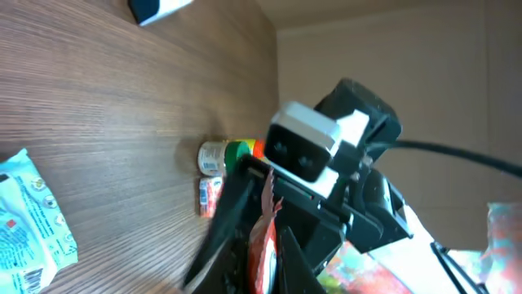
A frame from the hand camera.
### how far should the hand go to the side and up or down to be in front of the packet at [38, 250]
a: left by 19 centimetres, down by 10 centimetres
b: right by 19 centimetres, up by 10 centimetres
c: right by 19 centimetres, down by 10 centimetres
d: left by 19 centimetres, up by 10 centimetres
a

### Teleop check — nudging the hand 4.1 centimetres forward, would it still be short of the packet at [38, 250]?
a: No
b: Yes
b

